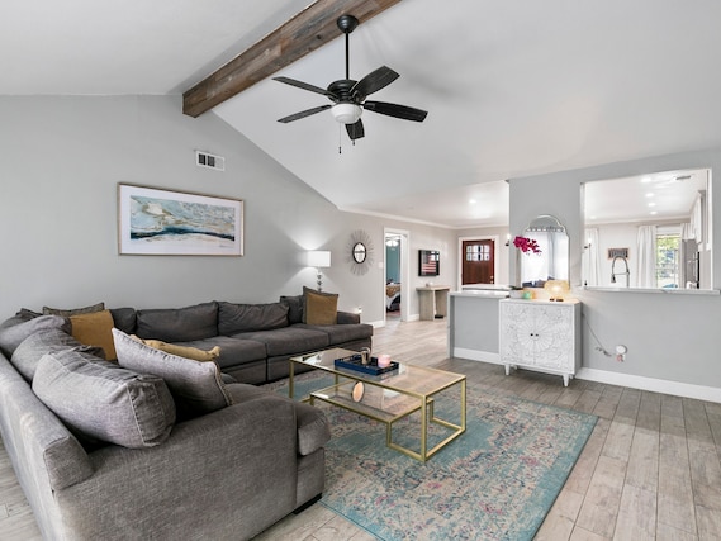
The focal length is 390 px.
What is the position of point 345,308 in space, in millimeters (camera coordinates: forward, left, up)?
(6776, 278, -669)

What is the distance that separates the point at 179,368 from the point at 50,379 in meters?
0.47

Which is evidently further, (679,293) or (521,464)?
(679,293)

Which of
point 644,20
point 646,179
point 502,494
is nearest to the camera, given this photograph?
point 502,494

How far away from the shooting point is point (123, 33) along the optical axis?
8.86 ft

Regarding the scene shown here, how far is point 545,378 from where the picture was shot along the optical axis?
428cm

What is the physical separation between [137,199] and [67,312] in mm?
1346

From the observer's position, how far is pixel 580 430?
291 cm

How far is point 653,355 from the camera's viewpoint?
3876 mm

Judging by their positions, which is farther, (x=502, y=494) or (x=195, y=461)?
(x=502, y=494)

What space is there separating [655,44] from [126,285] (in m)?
4.97

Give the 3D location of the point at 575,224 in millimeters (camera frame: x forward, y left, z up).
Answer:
(4283, -2327, 494)

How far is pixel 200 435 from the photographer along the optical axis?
1437mm

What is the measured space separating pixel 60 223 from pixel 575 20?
454 cm

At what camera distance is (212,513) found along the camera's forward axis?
1.47 meters

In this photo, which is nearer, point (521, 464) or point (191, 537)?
point (191, 537)

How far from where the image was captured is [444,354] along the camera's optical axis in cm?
526

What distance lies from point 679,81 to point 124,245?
508cm

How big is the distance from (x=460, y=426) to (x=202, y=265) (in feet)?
11.3

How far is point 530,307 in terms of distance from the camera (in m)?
4.20

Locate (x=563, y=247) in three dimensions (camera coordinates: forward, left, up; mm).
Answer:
(4369, -2237, 252)

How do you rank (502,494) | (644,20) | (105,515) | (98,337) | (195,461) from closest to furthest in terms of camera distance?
(105,515) → (195,461) → (502,494) → (644,20) → (98,337)

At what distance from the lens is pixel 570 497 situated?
210 centimetres
